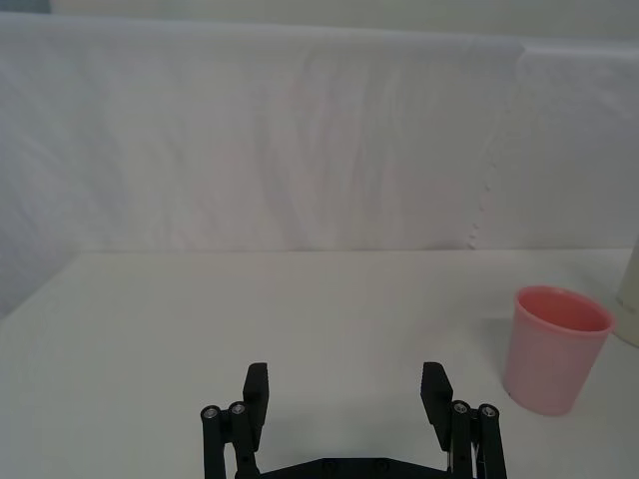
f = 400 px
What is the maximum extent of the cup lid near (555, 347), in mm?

~106 mm.

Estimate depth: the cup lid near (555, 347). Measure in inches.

~11.8 in.

